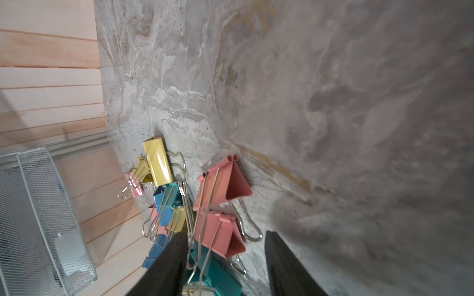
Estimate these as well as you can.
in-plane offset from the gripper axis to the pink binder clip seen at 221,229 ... Left 0.6 cm and down 2.5 cm.
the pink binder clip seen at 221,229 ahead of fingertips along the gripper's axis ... 2.6 cm.
